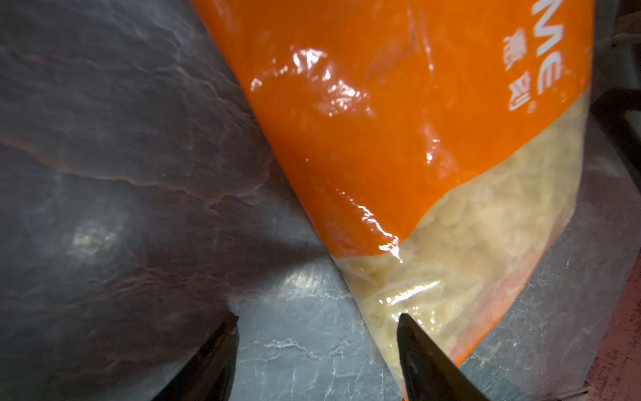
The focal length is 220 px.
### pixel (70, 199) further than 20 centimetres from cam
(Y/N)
N

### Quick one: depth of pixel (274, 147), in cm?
9.1 centimetres

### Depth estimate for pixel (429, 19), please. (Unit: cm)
7.6 centimetres

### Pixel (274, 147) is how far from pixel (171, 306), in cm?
7.0 centimetres

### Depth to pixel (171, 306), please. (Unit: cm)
8.7 centimetres

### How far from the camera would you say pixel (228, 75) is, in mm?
80 millimetres

